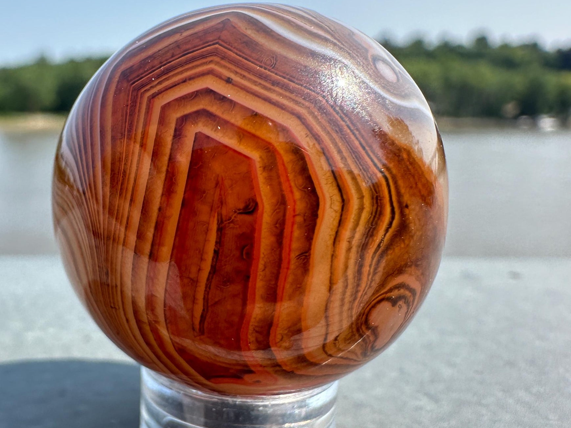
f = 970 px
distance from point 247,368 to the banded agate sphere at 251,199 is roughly 2.3 cm
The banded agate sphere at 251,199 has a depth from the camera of 11.0 cm.
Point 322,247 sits 11.2 cm from the camera.
